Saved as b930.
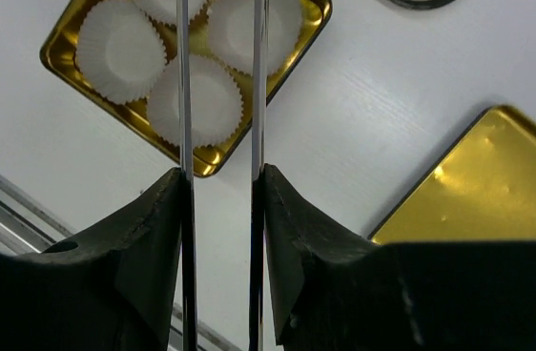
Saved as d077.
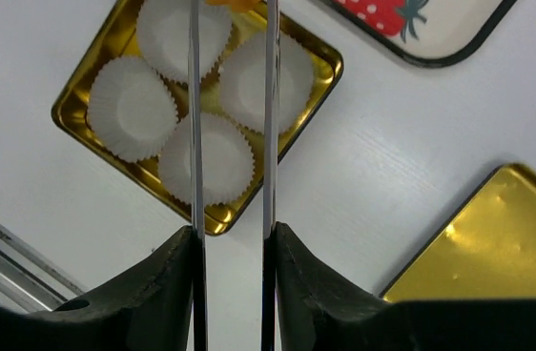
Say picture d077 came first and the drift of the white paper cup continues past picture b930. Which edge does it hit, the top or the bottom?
the top
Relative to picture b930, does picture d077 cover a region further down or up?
up
